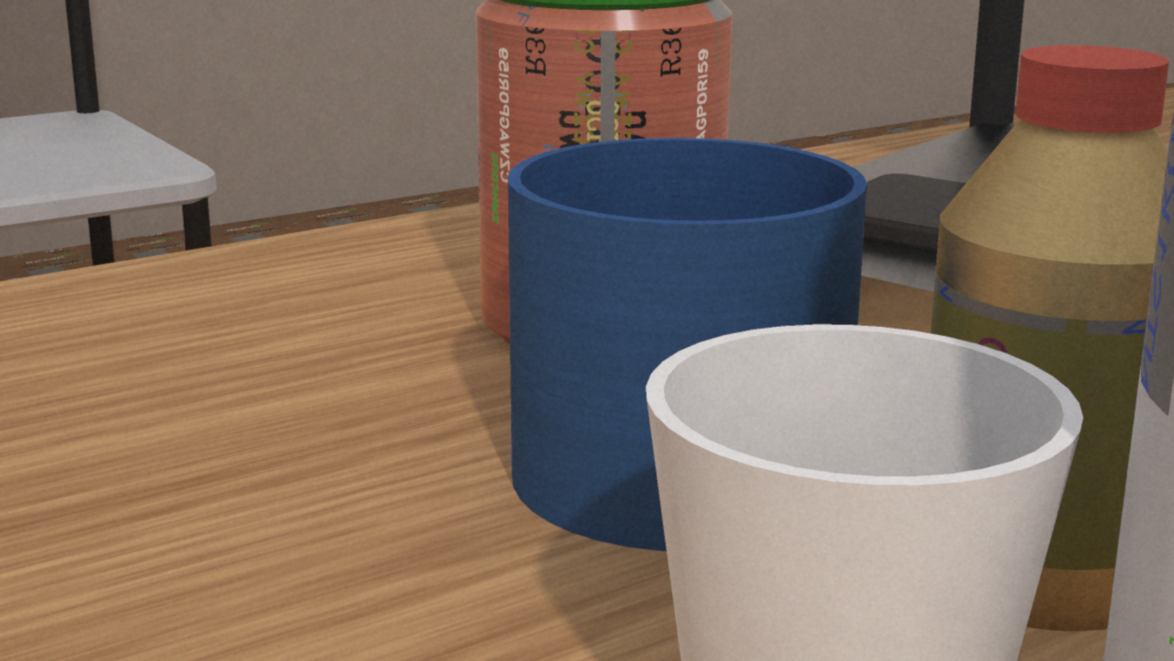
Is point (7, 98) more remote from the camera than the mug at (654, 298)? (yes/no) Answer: yes
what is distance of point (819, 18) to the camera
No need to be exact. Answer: around 392 cm
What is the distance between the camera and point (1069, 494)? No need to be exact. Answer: around 34 cm
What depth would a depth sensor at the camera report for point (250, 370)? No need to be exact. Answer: around 50 cm
